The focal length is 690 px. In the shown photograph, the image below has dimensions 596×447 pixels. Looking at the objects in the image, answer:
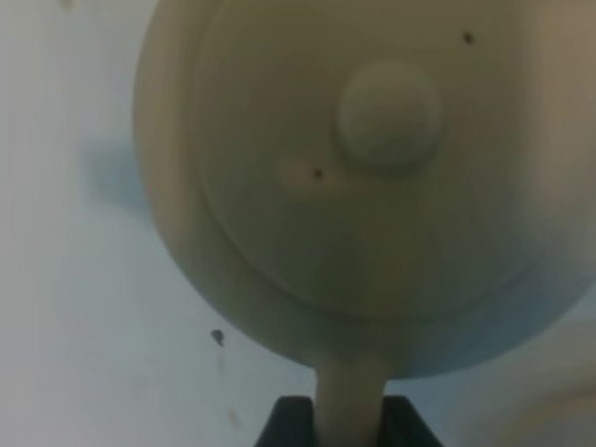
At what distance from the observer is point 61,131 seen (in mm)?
262

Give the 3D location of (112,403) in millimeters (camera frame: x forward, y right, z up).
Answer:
(297, -78, -76)

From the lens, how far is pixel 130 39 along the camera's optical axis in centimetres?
23.2

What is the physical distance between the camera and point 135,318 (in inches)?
10.89

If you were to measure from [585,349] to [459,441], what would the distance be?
0.187 feet

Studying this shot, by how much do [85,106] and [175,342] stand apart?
0.308 feet

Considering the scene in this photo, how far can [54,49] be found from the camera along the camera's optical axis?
0.249m

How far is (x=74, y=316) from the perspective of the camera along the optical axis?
0.958 ft

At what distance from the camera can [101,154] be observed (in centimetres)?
25.7

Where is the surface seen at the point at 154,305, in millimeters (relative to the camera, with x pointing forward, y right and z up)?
(270, -55, -32)

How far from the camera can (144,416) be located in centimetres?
29.2

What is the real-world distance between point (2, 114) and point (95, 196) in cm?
4.8

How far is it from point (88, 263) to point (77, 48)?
84 mm

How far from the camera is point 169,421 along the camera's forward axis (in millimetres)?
287

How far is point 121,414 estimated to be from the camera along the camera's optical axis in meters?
0.297

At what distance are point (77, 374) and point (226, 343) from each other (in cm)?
8.2

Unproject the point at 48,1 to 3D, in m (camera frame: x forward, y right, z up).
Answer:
(0.244, -0.085, 0.076)

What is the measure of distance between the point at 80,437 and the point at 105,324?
0.064 meters
